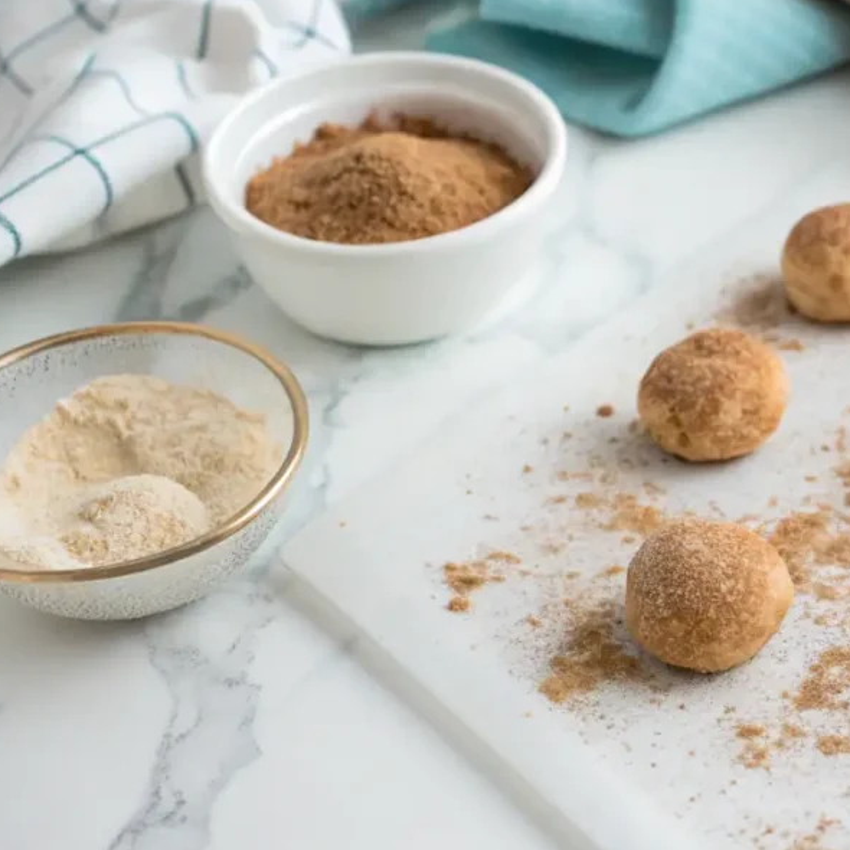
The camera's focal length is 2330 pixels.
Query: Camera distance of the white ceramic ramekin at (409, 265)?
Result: 57.6 cm
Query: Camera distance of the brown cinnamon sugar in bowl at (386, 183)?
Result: 59.2 cm
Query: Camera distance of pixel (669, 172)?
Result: 67.3 cm
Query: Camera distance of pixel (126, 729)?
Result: 51.8 cm
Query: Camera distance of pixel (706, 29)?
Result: 68.0 cm
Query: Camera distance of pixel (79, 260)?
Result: 63.8 cm
